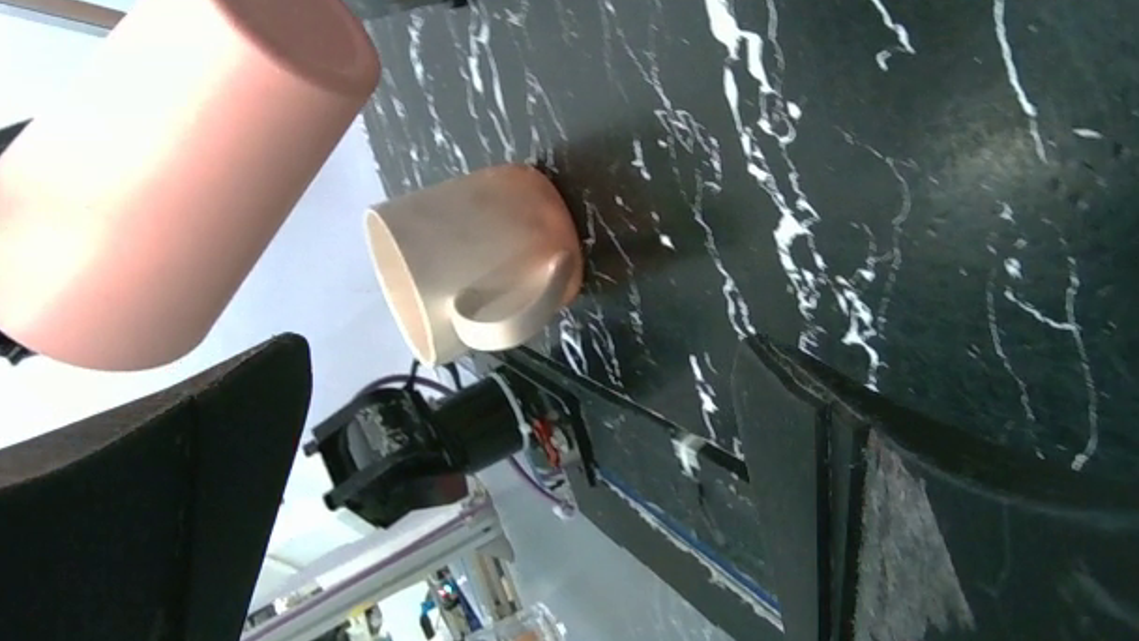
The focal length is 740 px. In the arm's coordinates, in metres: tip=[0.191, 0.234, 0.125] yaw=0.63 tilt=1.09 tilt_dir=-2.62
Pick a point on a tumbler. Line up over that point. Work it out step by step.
Tumbler: pixel (169, 163)
Where the gripper would land: (905, 189)
Gap right in the picture ≈ -0.107 m
Gap up in the picture ≈ -0.007 m, after correcting for the viewing angle (in raw pixels, the point is above the landing spot)
Picture right, in the arm's axes = (cos(yaw), sin(yaw)) = (cos(0.63), sin(0.63)) = (0.808, 0.589)
Picture up, in the arm's axes = (-sin(yaw), cos(yaw)) = (-0.589, 0.808)
Move = gap right * picture right + gap up * picture up = -0.107 * (0.808, 0.589) + (-0.007) * (-0.589, 0.808) = (-0.082, -0.069) m
Target = tip + move = (0.191, 0.234) + (-0.082, -0.069) = (0.109, 0.165) m
Length of the move = sqrt((-0.082)^2 + (-0.069)^2) = 0.107 m
Lined up before the move (within 0.02 m)? 0.107 >= 0.02, so no
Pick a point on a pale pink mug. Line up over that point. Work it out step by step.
Pale pink mug: pixel (478, 276)
Where the gripper would land: (905, 189)
Gap right in the picture ≈ -0.141 m
Gap up in the picture ≈ -0.130 m
Picture right, in the arm's axes = (cos(yaw), sin(yaw)) = (cos(0.63), sin(0.63)) = (0.808, 0.589)
Picture up, in the arm's axes = (-sin(yaw), cos(yaw)) = (-0.589, 0.808)
Move = gap right * picture right + gap up * picture up = -0.141 * (0.808, 0.589) + (-0.130) * (-0.589, 0.808) = (-0.037, -0.188) m
Target = tip + move = (0.191, 0.234) + (-0.037, -0.188) = (0.154, 0.046) m
Length of the move = sqrt((-0.037)^2 + (-0.188)^2) = 0.192 m
Lined up before the move (within 0.02 m)? 0.192 >= 0.02, so no
